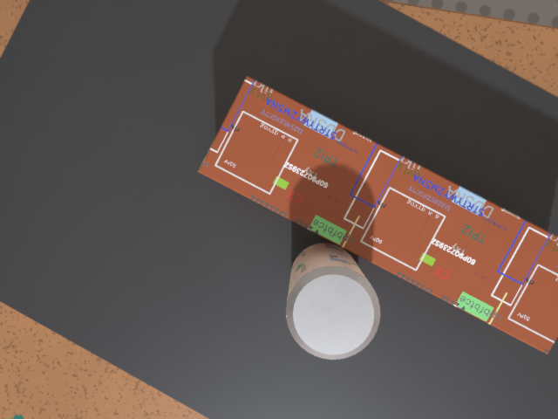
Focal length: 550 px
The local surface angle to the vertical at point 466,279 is 90°.
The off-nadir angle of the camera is 4°.
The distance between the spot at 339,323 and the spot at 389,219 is 8 centimeters.
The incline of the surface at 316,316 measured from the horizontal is 0°.
